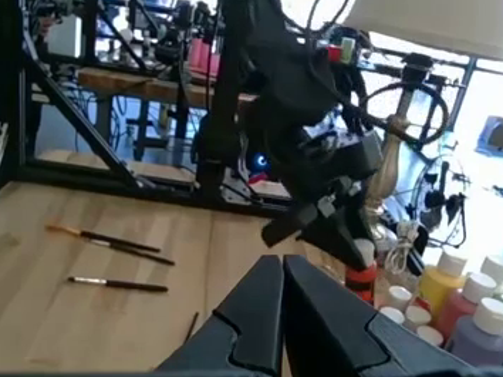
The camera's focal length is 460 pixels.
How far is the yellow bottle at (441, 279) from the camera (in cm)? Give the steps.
Physical span ≈ 6.2 cm
Opposite edges: (425, 299), (462, 256)
Span in the image = √((462 − 425)² + (299 − 256)²) = 57 px
Depth = focal length × physical span ÷ span in the image = 460 × 6.2 ÷ 57 = 50.0 cm
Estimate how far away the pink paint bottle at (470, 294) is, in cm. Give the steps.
Physical span ≈ 7.7 cm
Opposite edges: (436, 329), (490, 276)
Span in the image = √((490 − 436)² + (329 − 276)²) = 76 px
Depth = focal length × physical span ÷ span in the image = 460 × 7.7 ÷ 76 = 46.6 cm
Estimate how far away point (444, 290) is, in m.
0.499
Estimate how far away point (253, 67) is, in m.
0.479
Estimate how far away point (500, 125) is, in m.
4.547
